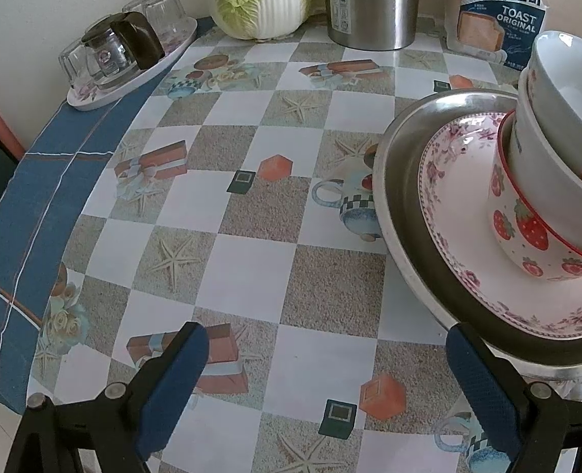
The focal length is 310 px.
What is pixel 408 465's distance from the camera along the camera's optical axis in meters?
0.15

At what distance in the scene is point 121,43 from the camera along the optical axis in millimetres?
363

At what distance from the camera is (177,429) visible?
18.2cm

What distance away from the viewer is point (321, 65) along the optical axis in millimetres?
343

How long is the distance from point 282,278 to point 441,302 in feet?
0.38

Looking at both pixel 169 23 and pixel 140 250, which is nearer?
pixel 140 250

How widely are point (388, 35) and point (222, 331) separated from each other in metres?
0.39

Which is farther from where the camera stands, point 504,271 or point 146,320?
point 146,320

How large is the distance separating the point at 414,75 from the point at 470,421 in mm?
353

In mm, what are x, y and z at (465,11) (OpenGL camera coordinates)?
(207, 286, -268)

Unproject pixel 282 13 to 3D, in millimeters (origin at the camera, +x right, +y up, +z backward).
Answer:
(-20, 292, -334)

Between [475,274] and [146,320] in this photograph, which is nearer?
[475,274]

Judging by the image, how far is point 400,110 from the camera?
28.5cm

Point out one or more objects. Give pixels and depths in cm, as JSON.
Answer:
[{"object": "pink floral plate", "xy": [459, 216], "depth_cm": 18.9}, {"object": "strawberry bowl", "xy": [525, 241], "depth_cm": 12.8}, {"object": "toast bag", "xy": [502, 12], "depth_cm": 24.2}, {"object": "steel plate", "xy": [393, 206], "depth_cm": 17.1}]

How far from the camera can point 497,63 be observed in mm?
312

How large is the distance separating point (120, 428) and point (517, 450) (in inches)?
3.72

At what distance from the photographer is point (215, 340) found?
0.689 ft

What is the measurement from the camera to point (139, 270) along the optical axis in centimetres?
24.7
